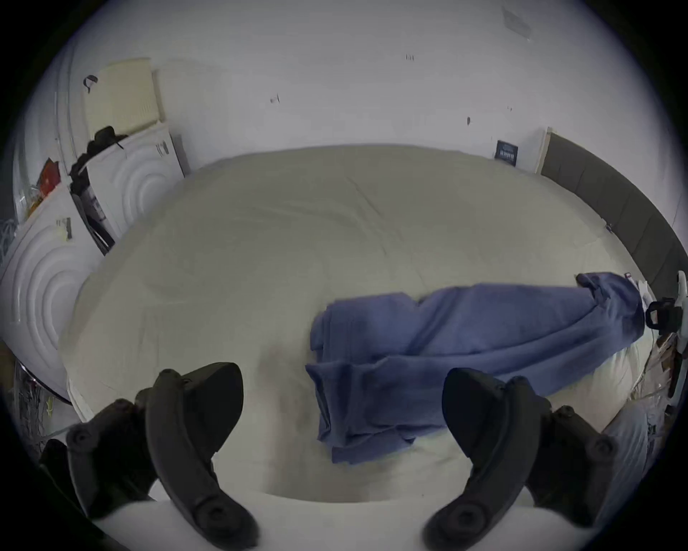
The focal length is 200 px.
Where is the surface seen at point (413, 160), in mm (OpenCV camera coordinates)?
(235, -396, 595)

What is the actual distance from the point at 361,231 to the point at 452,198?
25.0cm

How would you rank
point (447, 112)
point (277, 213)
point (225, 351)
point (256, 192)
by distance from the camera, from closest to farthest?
point (225, 351), point (277, 213), point (256, 192), point (447, 112)

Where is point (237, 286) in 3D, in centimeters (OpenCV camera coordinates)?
(-13.9, 1.3, 23.9)

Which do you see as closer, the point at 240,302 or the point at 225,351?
the point at 225,351

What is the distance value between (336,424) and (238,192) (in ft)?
1.76

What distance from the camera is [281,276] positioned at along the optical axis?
246mm

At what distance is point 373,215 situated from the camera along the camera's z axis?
333 millimetres

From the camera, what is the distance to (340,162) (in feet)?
1.84

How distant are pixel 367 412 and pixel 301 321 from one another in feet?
0.36

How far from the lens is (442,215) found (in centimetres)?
33.2

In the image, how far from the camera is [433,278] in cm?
23.4

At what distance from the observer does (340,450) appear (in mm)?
119

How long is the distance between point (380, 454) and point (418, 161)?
2.396 feet

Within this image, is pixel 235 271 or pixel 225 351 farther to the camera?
pixel 235 271

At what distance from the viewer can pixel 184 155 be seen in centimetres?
82.6

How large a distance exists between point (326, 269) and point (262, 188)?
0.34 metres

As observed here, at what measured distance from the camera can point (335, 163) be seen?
21.95 inches

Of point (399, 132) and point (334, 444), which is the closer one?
point (334, 444)

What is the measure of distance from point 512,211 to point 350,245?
42.2 cm

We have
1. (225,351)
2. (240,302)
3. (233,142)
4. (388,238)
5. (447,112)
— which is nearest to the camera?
(225,351)

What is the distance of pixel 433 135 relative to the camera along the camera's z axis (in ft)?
2.67

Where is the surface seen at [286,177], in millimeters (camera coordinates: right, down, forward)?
(-158, -269, 495)
